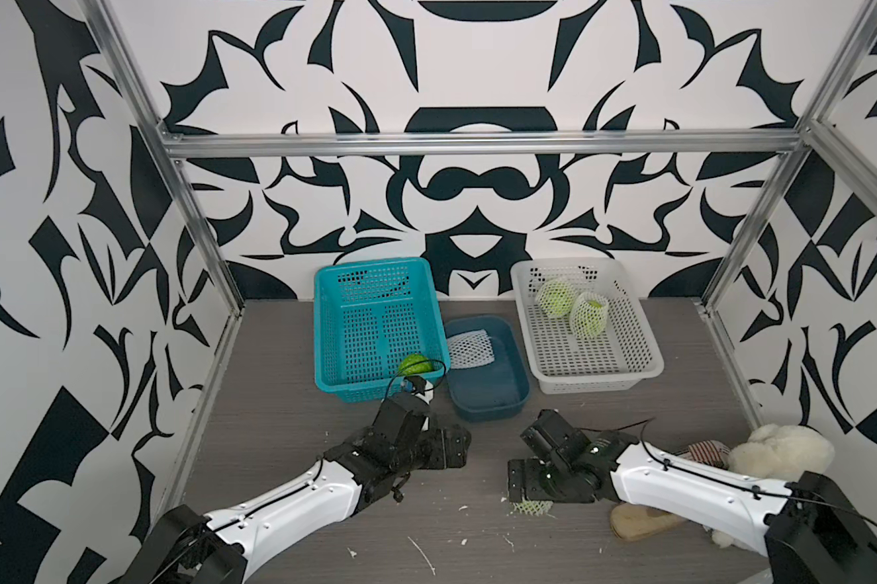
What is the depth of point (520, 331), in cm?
104.1
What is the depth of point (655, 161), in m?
0.997
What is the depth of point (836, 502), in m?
0.462
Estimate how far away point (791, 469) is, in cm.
74.6
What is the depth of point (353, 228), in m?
1.116
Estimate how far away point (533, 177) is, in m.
1.028
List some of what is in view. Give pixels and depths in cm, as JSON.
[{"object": "white foam net", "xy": [588, 315], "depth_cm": 110.2}, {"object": "white foam net sleeve", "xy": [554, 295], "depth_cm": 113.7}, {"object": "dark teal small tray", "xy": [489, 372], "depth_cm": 110.6}, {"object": "white perforated plastic basket", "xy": [586, 327], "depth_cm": 111.6}, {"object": "teal perforated plastic basket", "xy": [370, 315], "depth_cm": 119.5}, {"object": "white foam net back", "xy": [472, 348], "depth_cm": 108.4}]
